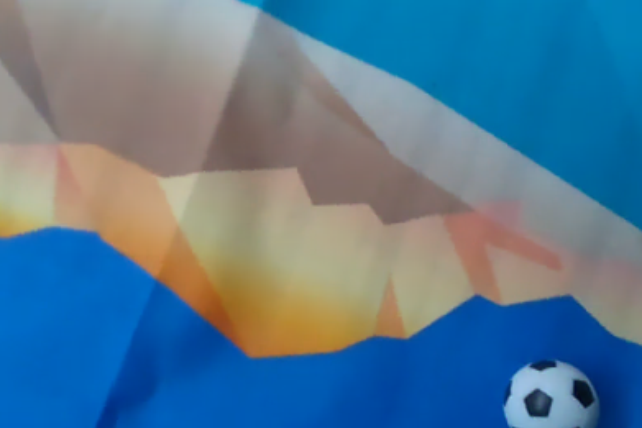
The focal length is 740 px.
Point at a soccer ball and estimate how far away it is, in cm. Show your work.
Location: (552, 397)
Opposite edges: (504, 406), (598, 406)
Apparent size = 598 - 504 = 94 px
Actual size: about 3.5 cm
Depth = focal length * actual size / apparent size = 740 * 3.5 / 94 = 27.6 cm
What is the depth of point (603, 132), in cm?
31.4
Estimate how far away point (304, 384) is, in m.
0.313
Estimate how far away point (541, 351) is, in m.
0.312
